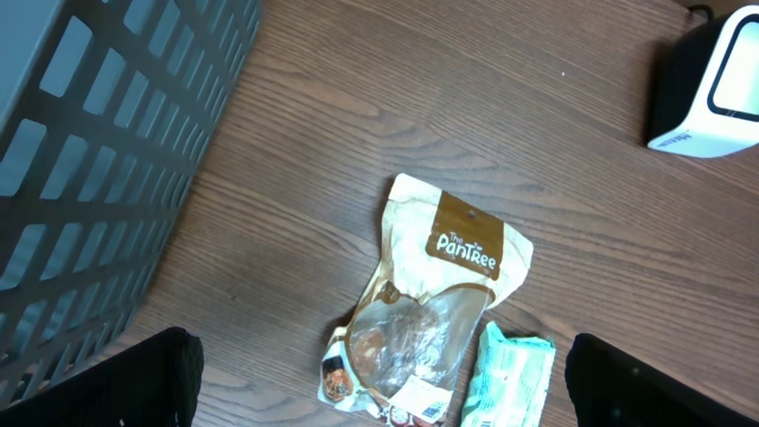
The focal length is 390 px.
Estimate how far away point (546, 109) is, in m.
0.401
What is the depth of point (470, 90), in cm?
39.1
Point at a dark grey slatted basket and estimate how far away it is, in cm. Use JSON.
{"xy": [122, 69], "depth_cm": 16.6}
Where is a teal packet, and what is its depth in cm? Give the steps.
Location: (504, 402)
Edges: (475, 373), (546, 390)
Size in the image = sqrt((546 - 475)^2 + (390 - 373)^2) = 73 px
Actual size: about 7.2 cm
Depth = focal length * actual size / size in the image = 390 * 7.2 / 73 = 38.5 cm
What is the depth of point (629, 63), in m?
0.416
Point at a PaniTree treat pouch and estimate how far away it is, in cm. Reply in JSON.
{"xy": [454, 262], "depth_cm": 33.1}
